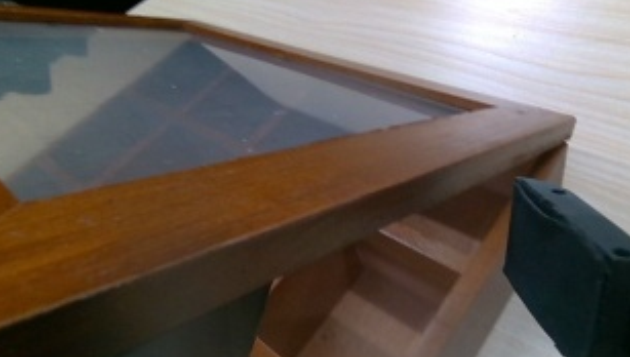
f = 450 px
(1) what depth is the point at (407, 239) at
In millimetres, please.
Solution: 159
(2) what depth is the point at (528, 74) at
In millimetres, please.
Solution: 269
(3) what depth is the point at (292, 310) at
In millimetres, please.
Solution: 188
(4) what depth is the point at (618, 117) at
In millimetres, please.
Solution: 227
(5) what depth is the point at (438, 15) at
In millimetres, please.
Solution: 342
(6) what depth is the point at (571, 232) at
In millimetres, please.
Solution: 77
